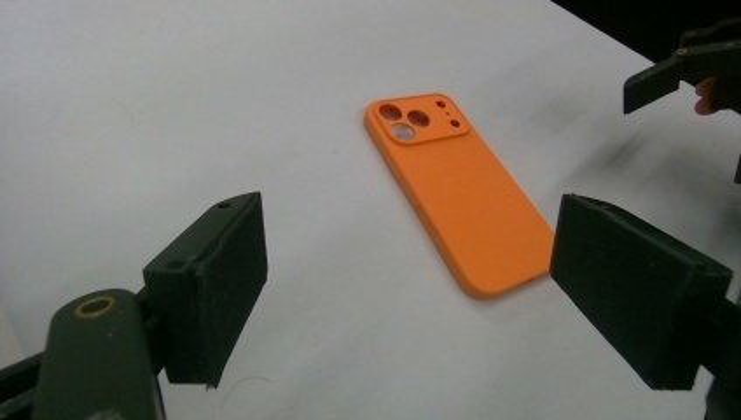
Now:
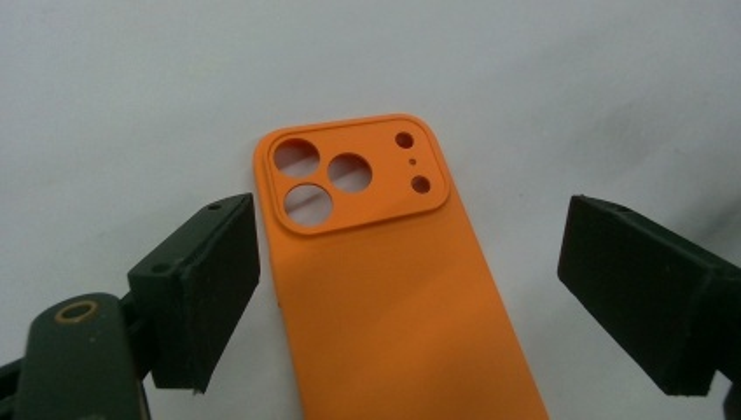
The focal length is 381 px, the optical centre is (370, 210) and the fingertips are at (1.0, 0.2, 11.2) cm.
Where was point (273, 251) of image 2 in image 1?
[392, 154]
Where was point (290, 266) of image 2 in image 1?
[403, 158]
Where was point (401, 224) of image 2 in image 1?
[450, 141]
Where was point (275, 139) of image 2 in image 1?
[377, 104]
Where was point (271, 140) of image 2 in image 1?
[375, 104]
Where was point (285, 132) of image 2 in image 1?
[381, 100]
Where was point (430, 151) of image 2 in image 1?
[455, 109]
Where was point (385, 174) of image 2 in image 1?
[436, 119]
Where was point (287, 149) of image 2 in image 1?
[384, 109]
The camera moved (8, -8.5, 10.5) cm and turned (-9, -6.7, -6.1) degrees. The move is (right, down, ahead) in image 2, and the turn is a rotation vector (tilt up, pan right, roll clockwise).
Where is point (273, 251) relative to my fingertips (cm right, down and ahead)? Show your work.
In image 1: (392, 154)
Lens distortion: small
Without the rotation = (392, 154) rotated by (9, 6.7, 6.1) degrees = (448, 95)
Shift in x = 448 - 273 = 175 px
Pixels from centre = 448 - 370 = 78 px
Depth = (focal length × move right - pixels from centre × move ahead) / shift = (381 × 8 - 78 × 10.5) / 175 = (3048 - 819) / 175 = 2229 / 175 = 12.7 cm
Right of the camera = (x - centre x) × depth / focal length = (273 - 370) × 12.7 / 381 = -3.2 cm
Down from the camera = (y - centre y) × depth / focal length = (251 - 210) × 12.7 / 381 = 1.4 cm
From the fingertips = (right, down, depth) - fingertips = (-3.2, 1.4, 12.7) - (1.0, 0.2, 11.2) = (-4.2, 1.2, 1.5) cm
Between the fingers? maybe
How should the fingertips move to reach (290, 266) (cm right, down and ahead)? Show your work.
In image 1: (403, 158)
Lens distortion: small
Without the rotation = (403, 158) rotated by (9, 6.7, 6.1) degrees = (459, 100)
Shift in x = 459 - 290 = 169 px
Pixels from centre = 459 - 370 = 89 px
Depth = (focal length × move right - pixels from centre × move ahead) / shift = (381 × 8 - 89 × 10.5) / 169 = (3048 - 934.5) / 169 = 2113.5 / 169 = 12.5 cm
Right of the camera = (x - centre x) × depth / focal length = (290 - 370) × 12.5 / 381 = -2.6 cm
Down from the camera = (y - centre y) × depth / focal length = (266 - 210) × 12.5 / 381 = 1.8 cm
From the fingertips = (right, down, depth) - fingertips = (-2.6, 1.8, 12.5) - (1.0, 0.2, 11.2) = (-3.6, 1.6, 1.3) cm
Between the fingers? no
